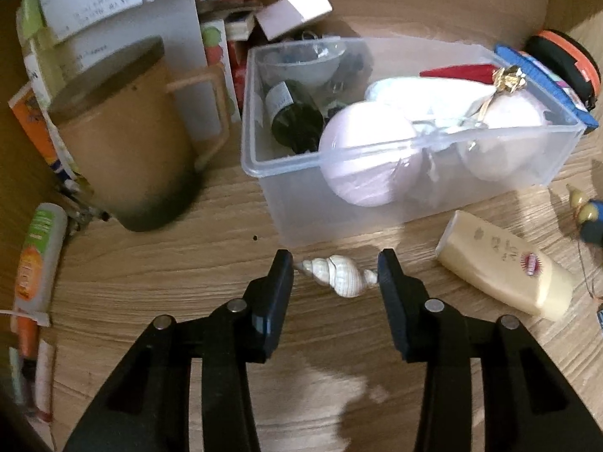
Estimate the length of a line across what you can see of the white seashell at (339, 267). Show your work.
Real size ≈ 1.6 cm
Edge pixels: (330, 286), (345, 257)
Size in pixels = √((345 − 330)² + (286 − 257)²) = 33 px
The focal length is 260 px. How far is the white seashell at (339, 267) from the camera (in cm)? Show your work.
Distance from the camera = focal length × real size / size in pixels = 260 × 1.6 / 33 = 12.6 cm
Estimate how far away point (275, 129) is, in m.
0.192
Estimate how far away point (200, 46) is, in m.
0.163
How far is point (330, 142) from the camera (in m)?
0.150
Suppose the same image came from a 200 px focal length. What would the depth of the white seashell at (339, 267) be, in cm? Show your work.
Distance from the camera = focal length × real size / size in pixels = 200 × 1.6 / 33 = 9.7 cm
